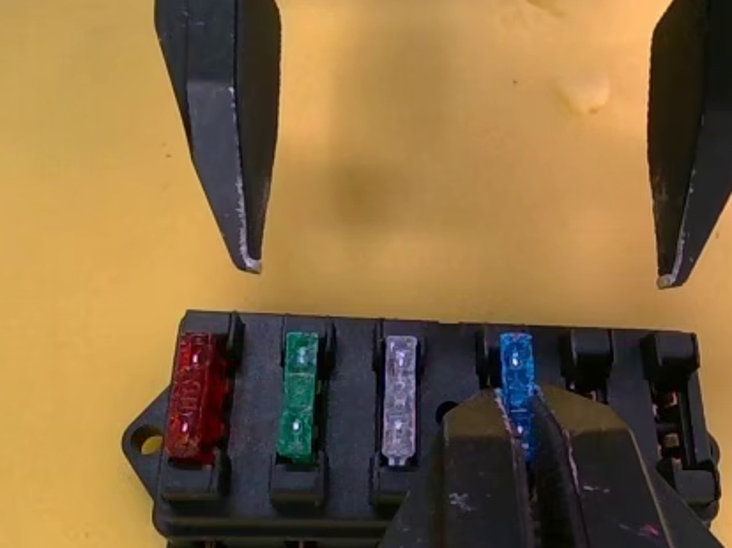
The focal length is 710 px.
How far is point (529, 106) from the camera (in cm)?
18.2
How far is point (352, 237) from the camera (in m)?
0.160
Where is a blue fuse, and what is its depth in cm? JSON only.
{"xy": [517, 352], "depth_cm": 11.9}
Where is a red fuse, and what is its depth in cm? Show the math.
Pixel: (198, 391)
Endpoints: (191, 462), (206, 333)
Apparent size = √((206 − 191)² + (462 − 333)²) = 130 px
Actual size ≈ 2.2 cm
Depth = focal length × actual size / apparent size = 710 × 2.2 / 130 = 12.0 cm
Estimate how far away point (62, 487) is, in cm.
13.1
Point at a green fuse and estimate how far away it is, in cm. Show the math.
Pixel: (301, 361)
Endpoints: (294, 460), (301, 333)
Apparent size = √((301 − 294)² + (460 − 333)²) = 127 px
Actual size ≈ 2.3 cm
Depth = focal length × actual size / apparent size = 710 × 2.3 / 127 = 12.9 cm
